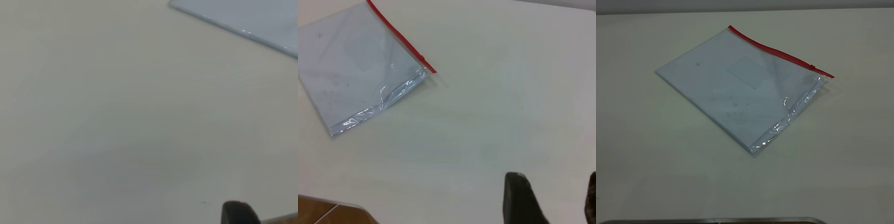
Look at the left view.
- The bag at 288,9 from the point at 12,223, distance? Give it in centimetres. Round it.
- Approx. 46 cm.
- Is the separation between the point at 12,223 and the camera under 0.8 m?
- Yes.
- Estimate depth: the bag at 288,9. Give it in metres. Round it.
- Approx. 0.60 m.
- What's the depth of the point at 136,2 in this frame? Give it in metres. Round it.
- Approx. 0.62 m.
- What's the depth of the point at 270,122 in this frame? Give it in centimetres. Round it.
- Approx. 51 cm.
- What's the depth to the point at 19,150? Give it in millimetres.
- Approx. 514 mm.
